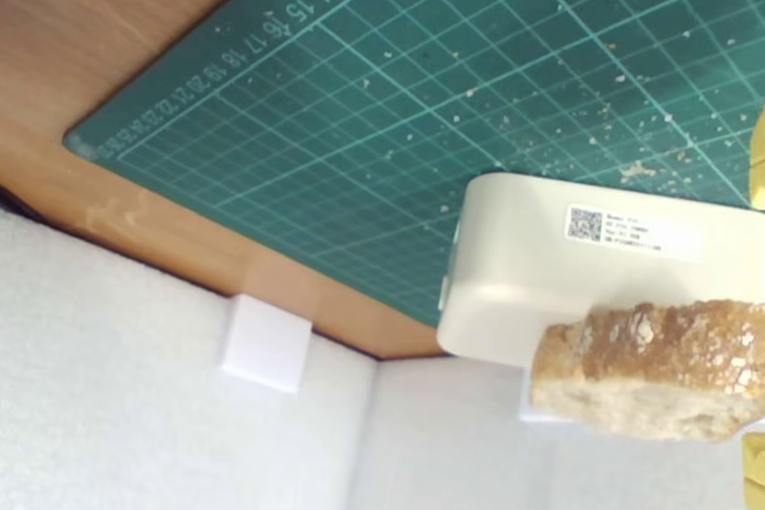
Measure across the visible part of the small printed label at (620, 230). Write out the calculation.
Actual size ≈ 6.0 cm
Opposite edges: (567, 222), (702, 244)
Size in pixels = √((702 - 567)² + (244 - 222)²) = 137 px
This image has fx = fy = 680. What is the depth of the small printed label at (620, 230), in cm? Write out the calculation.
Distance = focal length × actual size / size in pixels = 680 × 6.0 / 137 = 29.8 cm
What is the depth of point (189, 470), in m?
0.55
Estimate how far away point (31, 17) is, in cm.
28.3
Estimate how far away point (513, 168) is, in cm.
31.4
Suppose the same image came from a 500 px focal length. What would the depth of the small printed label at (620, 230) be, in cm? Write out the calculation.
Distance = focal length × actual size / size in pixels = 500 × 6.0 / 137 = 21.9 cm
